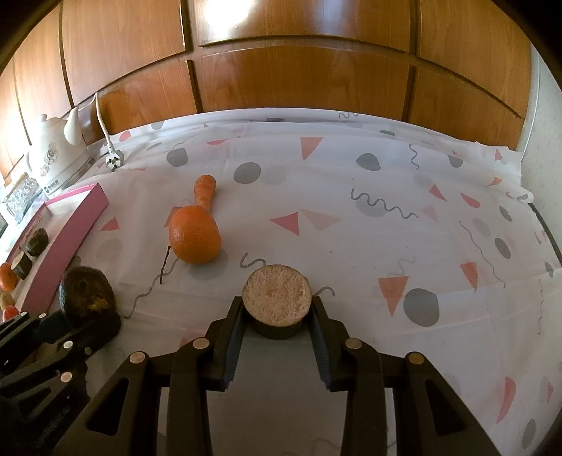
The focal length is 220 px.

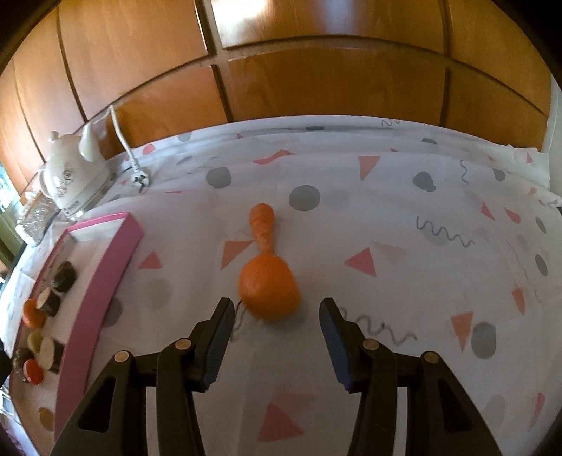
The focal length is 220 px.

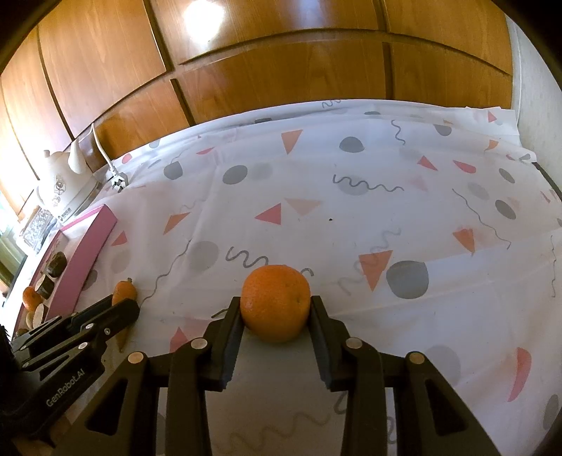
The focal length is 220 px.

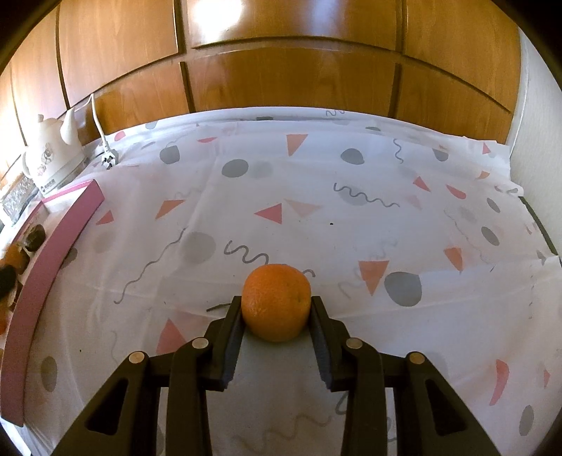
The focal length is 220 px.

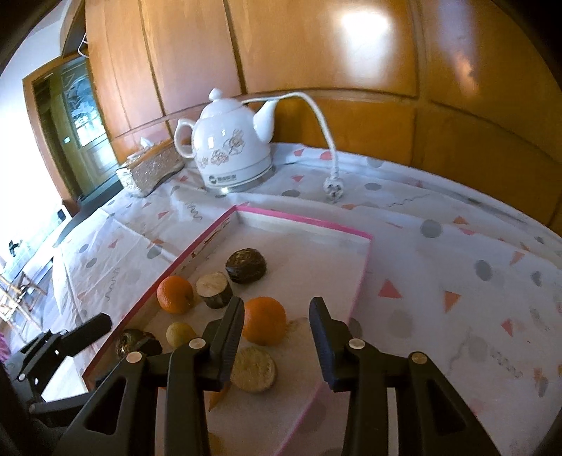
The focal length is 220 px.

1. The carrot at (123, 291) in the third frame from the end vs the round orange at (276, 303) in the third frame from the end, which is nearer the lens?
round orange
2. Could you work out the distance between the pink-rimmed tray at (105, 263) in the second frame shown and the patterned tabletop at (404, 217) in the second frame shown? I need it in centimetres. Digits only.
27.3
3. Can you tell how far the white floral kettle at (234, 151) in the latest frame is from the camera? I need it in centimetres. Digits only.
33.8
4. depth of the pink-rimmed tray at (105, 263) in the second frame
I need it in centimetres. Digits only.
14.9
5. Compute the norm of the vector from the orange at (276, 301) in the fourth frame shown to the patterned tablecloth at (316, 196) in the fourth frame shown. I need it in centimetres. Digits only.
12.4
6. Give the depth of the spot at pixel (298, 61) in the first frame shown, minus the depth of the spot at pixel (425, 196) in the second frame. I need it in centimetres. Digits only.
7.8
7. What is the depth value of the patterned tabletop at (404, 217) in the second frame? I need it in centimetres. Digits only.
17.2
